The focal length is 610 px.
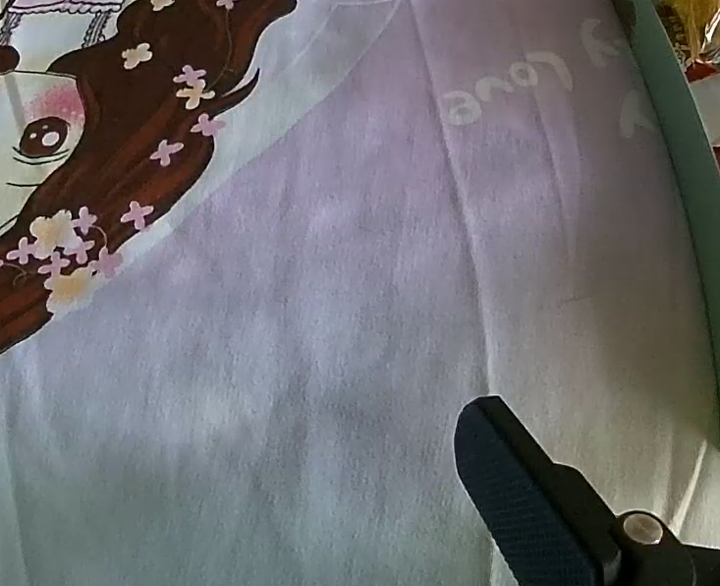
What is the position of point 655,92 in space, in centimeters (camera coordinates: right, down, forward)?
(11.4, -6.8, 19.7)

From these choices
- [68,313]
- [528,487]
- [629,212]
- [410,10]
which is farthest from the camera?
[410,10]

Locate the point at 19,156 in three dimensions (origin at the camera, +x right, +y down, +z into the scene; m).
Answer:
(-0.117, -0.047, 0.182)

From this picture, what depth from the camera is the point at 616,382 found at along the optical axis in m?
0.16

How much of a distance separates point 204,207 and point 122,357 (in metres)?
0.05

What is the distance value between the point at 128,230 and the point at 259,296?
0.05 metres

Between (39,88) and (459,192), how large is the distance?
156mm

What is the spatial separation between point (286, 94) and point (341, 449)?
116mm

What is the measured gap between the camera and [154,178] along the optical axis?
0.18 meters

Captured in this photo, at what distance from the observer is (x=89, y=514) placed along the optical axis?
0.469 feet

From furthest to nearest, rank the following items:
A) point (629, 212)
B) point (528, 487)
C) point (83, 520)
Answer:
point (629, 212) > point (83, 520) > point (528, 487)

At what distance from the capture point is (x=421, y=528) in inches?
5.79

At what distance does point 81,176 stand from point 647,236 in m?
0.19

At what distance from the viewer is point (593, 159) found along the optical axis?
0.19 meters

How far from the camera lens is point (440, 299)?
0.17 m

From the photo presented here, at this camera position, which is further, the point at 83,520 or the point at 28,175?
the point at 28,175

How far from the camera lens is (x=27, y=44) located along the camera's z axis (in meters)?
0.20

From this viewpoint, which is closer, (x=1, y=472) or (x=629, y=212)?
(x=1, y=472)

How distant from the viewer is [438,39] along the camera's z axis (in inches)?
8.11

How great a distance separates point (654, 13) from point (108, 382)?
0.715 ft

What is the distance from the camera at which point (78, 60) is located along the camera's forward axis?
0.20 meters

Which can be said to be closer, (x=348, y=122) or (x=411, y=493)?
(x=411, y=493)

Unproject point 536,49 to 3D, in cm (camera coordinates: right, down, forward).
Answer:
(7.0, -8.7, 20.7)
